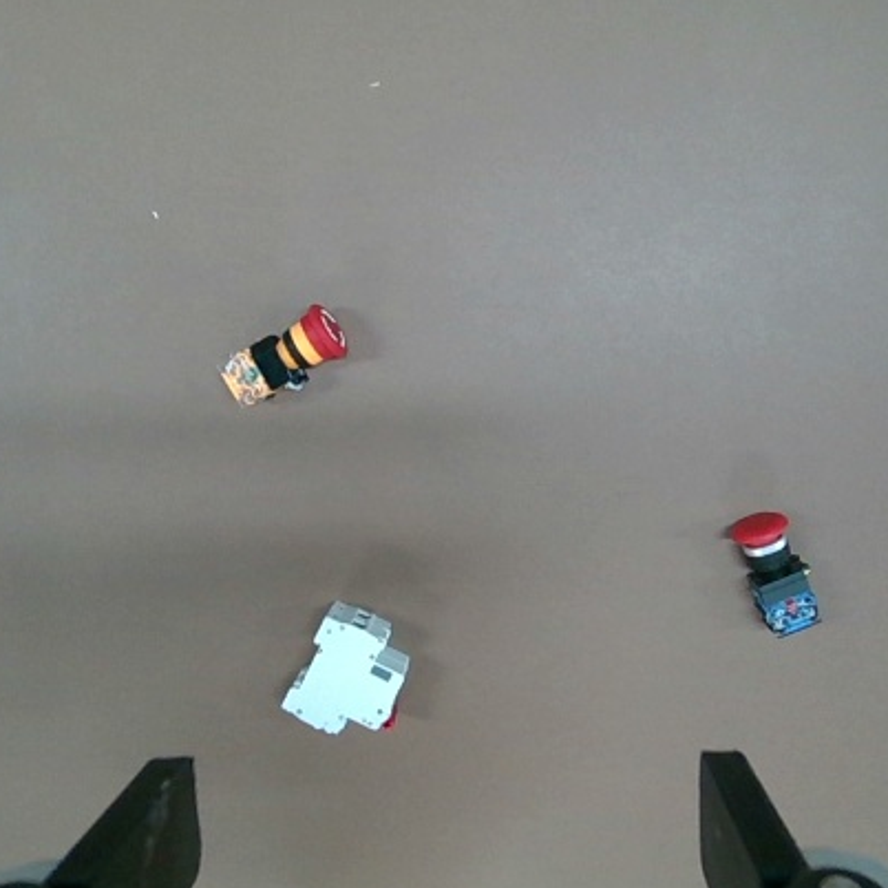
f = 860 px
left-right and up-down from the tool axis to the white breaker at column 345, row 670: 0.09 metres to the left; 0.13 metres down
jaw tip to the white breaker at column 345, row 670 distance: 0.42 metres
